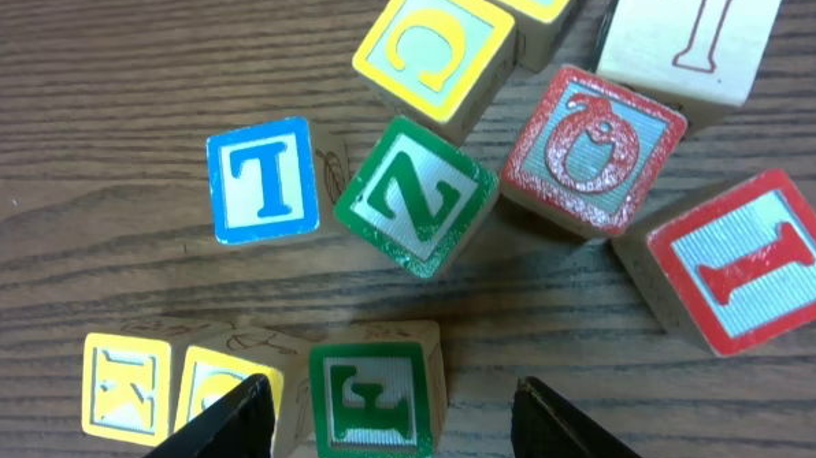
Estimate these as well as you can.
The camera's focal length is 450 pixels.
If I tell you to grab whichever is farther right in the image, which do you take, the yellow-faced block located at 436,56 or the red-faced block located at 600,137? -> the red-faced block
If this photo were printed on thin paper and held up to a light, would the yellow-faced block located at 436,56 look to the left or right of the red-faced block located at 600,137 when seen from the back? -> right
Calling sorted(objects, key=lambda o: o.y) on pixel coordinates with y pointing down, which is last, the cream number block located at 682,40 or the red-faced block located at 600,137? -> the red-faced block
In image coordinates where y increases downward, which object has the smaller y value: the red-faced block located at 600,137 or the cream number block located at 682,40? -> the cream number block
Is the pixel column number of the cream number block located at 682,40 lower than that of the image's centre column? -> no
